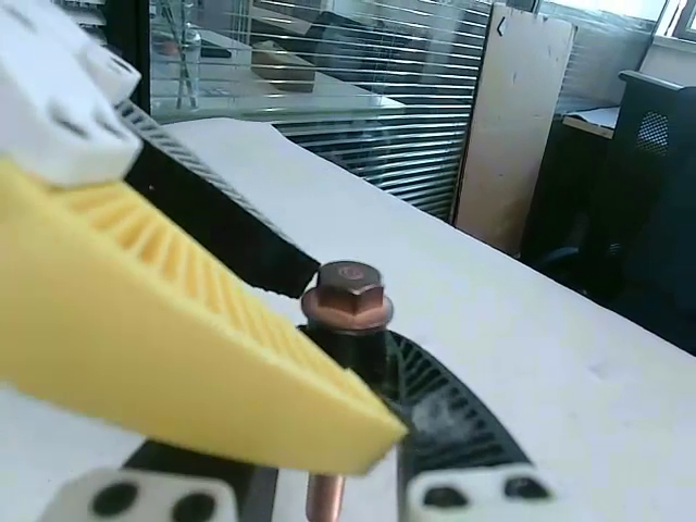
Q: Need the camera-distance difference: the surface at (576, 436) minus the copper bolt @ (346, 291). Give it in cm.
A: 19.8 centimeters
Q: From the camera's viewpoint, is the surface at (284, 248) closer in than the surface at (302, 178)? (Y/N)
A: Y
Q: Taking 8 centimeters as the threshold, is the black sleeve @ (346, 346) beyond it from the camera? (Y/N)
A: Y
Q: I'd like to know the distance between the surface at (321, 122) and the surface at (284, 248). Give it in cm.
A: 100.1 centimeters
